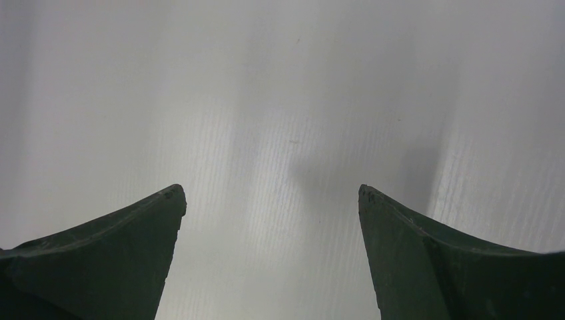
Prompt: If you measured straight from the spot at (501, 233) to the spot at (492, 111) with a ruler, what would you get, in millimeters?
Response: 74 millimeters.

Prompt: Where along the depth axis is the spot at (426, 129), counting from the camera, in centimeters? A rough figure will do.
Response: 18 centimeters.

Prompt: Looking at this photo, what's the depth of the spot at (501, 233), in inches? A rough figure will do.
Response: 7 inches.

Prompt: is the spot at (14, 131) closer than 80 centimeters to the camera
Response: Yes.

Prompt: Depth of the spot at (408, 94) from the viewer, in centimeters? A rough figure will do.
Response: 19 centimeters.

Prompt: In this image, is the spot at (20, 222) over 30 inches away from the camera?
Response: No.

